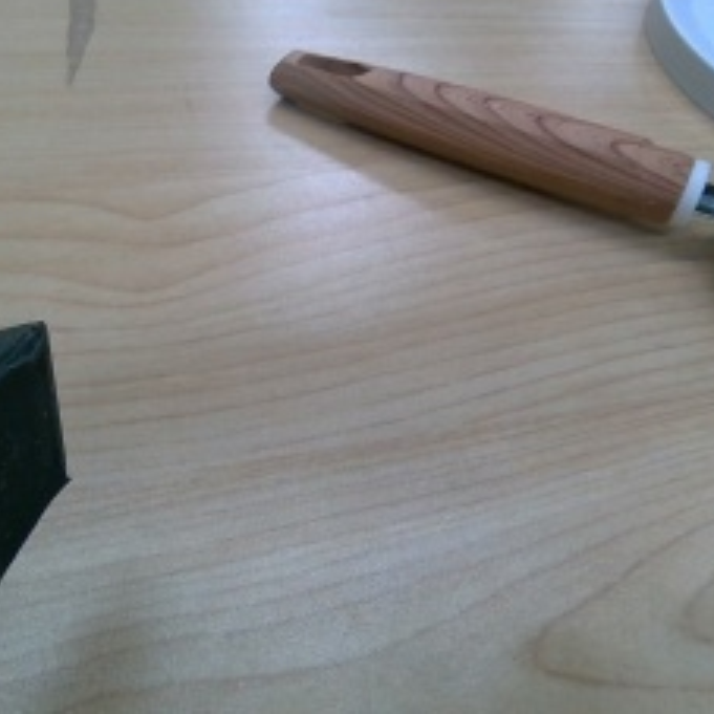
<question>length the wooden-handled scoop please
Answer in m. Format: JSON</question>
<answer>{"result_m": 0.120}</answer>
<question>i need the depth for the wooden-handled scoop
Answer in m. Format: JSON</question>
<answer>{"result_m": 0.171}</answer>
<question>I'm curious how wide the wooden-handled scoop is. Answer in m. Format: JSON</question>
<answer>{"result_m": 0.019}</answer>
